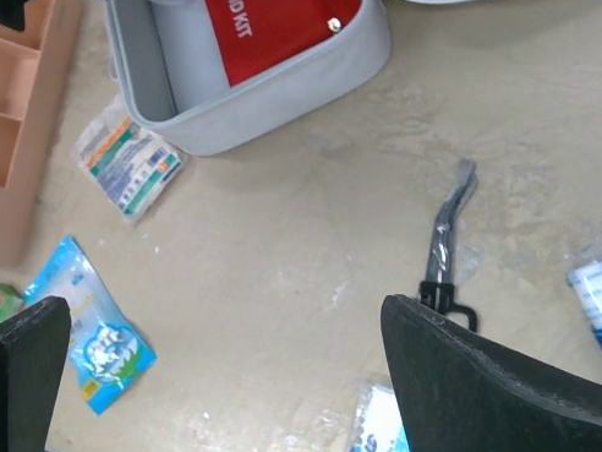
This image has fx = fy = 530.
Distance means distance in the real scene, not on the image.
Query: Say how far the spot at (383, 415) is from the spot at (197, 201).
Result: The distance is about 25.7 centimeters.
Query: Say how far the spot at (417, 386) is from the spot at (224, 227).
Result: The distance is about 38.6 centimeters.
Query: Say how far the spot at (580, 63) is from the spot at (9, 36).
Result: The distance is about 57.8 centimeters.
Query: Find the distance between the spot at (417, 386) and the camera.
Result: That's 12.4 centimeters.
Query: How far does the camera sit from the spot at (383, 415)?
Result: About 40.0 centimeters from the camera.
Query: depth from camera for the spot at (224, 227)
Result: Estimated at 49.6 centimeters.
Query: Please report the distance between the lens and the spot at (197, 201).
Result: About 51.2 centimeters from the camera.
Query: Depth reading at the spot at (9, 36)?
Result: I'd estimate 58.9 centimeters.
